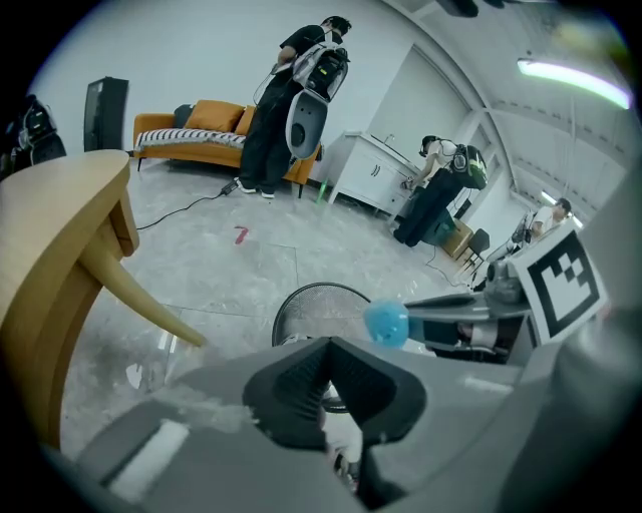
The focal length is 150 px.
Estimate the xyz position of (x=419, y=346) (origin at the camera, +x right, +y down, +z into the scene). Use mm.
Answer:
(442, 389, 582)

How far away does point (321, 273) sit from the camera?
70.6 cm

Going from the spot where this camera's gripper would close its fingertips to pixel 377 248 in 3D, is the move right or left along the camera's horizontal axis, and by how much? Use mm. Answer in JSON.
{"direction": "right", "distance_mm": 412}

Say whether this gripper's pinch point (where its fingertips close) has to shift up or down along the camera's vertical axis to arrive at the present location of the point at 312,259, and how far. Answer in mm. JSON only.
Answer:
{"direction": "up", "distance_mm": 71}

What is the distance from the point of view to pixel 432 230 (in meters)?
1.909

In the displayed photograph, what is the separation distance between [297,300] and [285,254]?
457mm

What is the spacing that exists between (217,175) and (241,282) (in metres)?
1.222

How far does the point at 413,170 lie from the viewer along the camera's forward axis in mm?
1357

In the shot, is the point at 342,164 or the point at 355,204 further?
the point at 355,204

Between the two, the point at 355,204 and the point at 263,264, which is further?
the point at 355,204

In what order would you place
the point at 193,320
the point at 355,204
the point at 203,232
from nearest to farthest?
the point at 193,320, the point at 203,232, the point at 355,204

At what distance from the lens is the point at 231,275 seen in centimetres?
50.8

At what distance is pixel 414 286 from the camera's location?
967mm

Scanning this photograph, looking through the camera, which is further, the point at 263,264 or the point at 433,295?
the point at 433,295

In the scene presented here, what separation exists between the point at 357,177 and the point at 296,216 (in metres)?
0.834

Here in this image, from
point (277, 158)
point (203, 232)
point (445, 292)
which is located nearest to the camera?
point (203, 232)

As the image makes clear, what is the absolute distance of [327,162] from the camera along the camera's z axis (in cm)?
161.1

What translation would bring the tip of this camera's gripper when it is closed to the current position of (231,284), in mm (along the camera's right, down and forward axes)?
(-337, 23, 374)

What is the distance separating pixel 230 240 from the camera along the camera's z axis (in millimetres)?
624

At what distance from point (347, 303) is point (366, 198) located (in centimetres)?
154.1

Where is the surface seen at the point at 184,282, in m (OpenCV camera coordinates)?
(-0.478, 0.067, 0.405)

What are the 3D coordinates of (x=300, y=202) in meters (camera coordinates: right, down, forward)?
(-0.207, -0.517, 1.248)

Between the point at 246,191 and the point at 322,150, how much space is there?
69.7 centimetres

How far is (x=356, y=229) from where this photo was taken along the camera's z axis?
1.275 m

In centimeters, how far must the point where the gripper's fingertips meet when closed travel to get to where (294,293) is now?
17.0

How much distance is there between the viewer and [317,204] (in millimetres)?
1358

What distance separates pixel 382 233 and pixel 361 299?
132.8 cm
